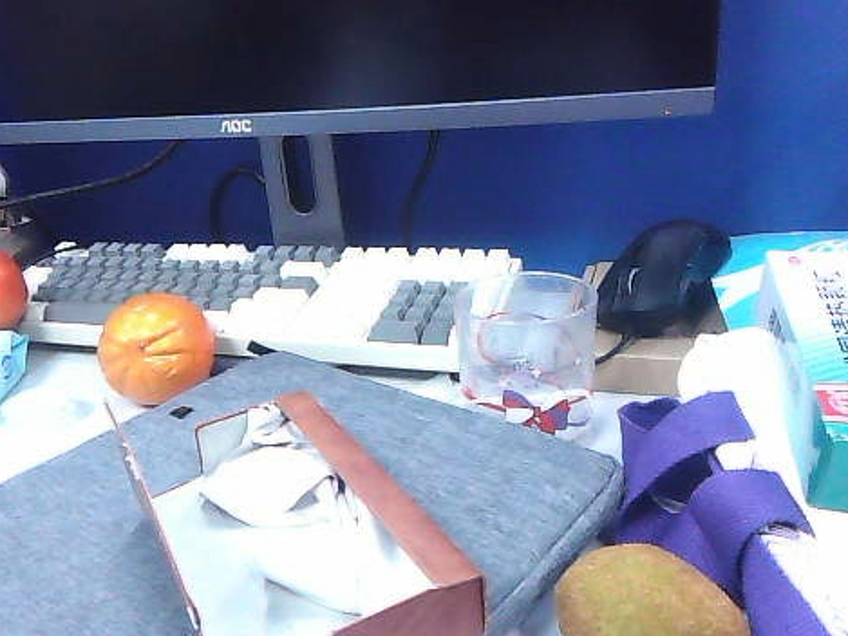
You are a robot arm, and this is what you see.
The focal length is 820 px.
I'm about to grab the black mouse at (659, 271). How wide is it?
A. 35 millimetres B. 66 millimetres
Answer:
B. 66 millimetres
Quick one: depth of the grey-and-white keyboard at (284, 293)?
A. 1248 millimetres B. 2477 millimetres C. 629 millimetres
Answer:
C. 629 millimetres
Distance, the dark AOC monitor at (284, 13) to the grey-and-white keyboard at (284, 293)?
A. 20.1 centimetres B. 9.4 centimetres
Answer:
A. 20.1 centimetres
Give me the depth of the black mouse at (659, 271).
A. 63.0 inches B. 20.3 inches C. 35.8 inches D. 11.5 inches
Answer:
B. 20.3 inches
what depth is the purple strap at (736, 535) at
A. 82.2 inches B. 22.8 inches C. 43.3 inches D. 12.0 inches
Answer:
D. 12.0 inches
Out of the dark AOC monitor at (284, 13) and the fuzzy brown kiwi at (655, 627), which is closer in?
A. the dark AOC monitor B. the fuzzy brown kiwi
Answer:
B. the fuzzy brown kiwi
